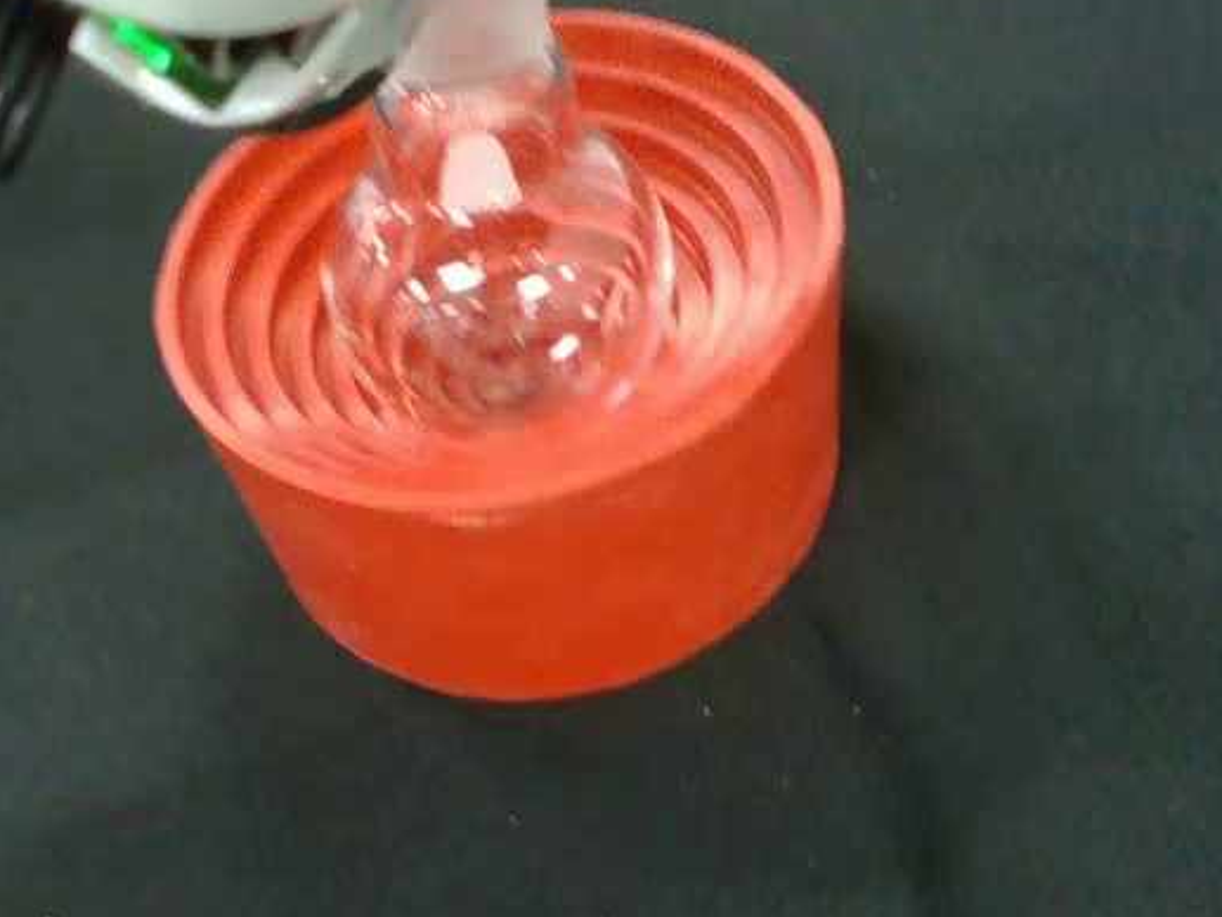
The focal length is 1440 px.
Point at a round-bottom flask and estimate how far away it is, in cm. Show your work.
Location: (497, 246)
Edge pixels: (335, 253), (620, 153)
Size in pixels = √((620 - 335)² + (253 - 153)²) = 302 px
True size ≈ 4.1 cm
Distance = focal length · true size / size in pixels = 1440 · 4.1 / 302 = 19.5 cm
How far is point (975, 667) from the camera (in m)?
0.200
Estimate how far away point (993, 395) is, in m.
0.226
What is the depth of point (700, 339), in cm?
20.0
